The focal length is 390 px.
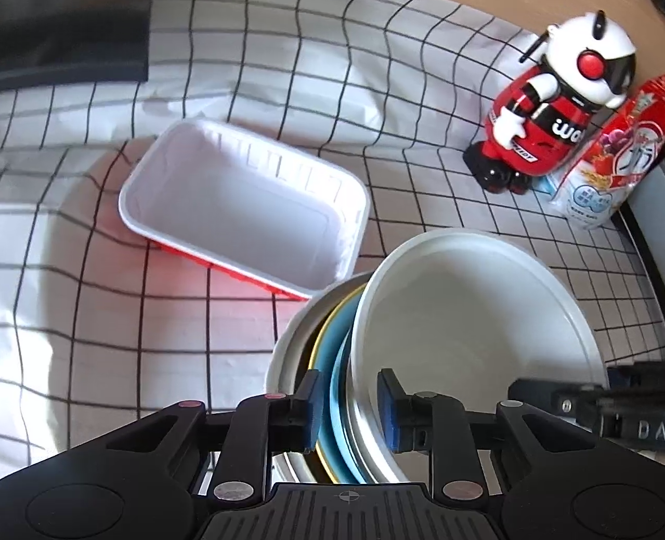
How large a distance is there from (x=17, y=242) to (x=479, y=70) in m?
0.479

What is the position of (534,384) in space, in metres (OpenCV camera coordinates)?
(0.092, 0.052, 0.156)

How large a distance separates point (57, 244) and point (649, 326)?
0.660m

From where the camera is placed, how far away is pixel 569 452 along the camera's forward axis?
0.061 metres

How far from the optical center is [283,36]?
293 mm

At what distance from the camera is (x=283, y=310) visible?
0.278 meters

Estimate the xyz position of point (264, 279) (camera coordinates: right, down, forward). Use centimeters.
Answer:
(-4.5, 0.6, 25.5)

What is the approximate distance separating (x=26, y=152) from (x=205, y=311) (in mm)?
232

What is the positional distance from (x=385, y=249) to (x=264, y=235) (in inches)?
4.03

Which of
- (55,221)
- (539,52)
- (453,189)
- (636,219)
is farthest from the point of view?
(636,219)

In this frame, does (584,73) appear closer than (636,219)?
Yes

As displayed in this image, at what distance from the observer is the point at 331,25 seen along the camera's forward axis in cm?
31.2

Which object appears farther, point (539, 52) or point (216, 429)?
point (539, 52)

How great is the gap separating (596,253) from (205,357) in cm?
48.3

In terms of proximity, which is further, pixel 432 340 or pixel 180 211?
pixel 180 211

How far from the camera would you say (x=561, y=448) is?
6.8 centimetres

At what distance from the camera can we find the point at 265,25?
0.942 feet

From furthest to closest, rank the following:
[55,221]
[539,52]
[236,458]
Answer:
[539,52]
[55,221]
[236,458]

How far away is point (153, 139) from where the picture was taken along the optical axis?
299 millimetres

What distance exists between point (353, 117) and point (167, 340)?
253mm

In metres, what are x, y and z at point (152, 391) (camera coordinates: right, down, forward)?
(-0.118, 0.078, 0.226)

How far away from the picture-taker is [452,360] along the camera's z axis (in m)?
0.171

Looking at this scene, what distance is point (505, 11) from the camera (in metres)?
0.316
